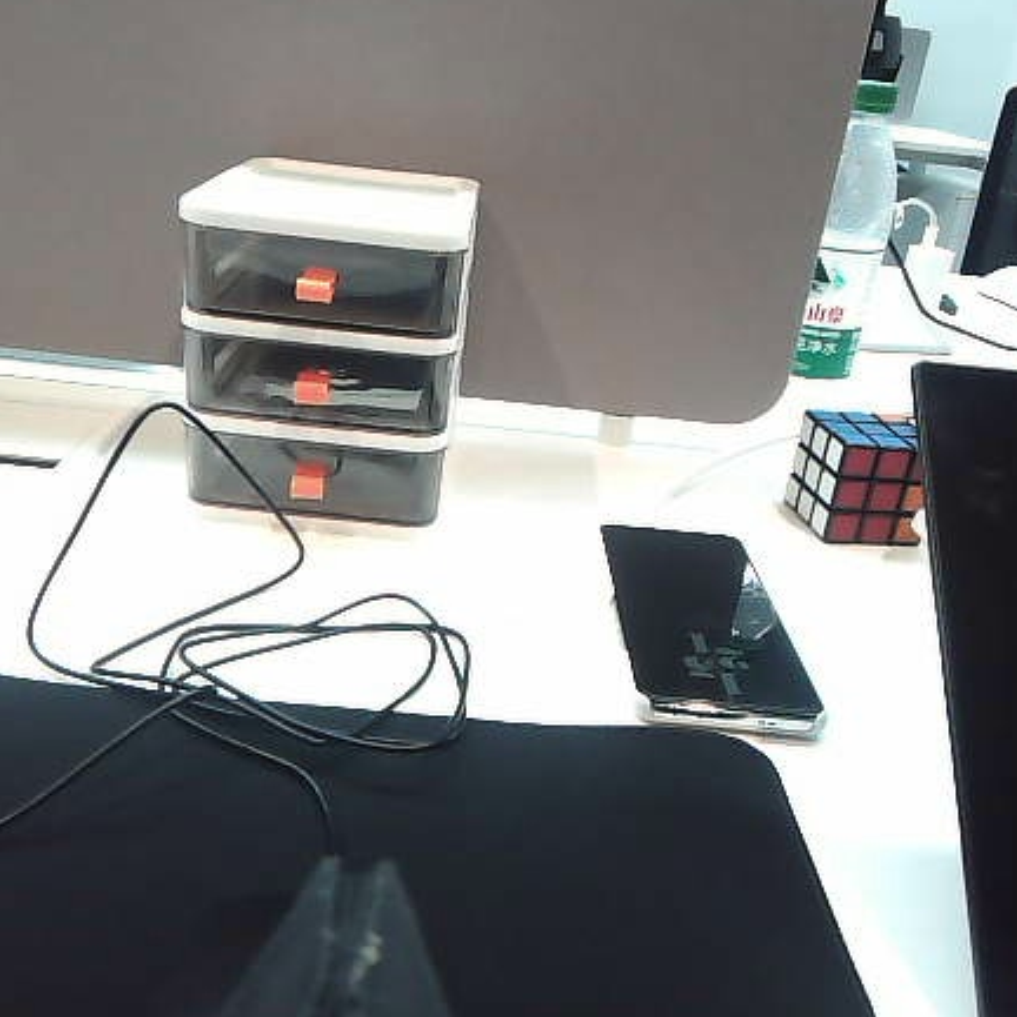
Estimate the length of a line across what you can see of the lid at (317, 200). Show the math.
True size ≈ 13.4 cm
Opposite edges: (195, 187), (474, 217)
Size in the image = √((474 − 195)² + (217 − 187)²) = 281 px
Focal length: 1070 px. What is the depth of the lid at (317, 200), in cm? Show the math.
Depth = focal length × true size ÷ size in the image = 1070 × 13.4 ÷ 281 = 51.0 cm
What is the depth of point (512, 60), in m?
0.59
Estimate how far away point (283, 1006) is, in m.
0.08
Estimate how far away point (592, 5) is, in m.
0.58
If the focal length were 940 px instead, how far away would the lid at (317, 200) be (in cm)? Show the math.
Depth = focal length × true size ÷ size in the image = 940 × 13.4 ÷ 281 = 44.8 cm
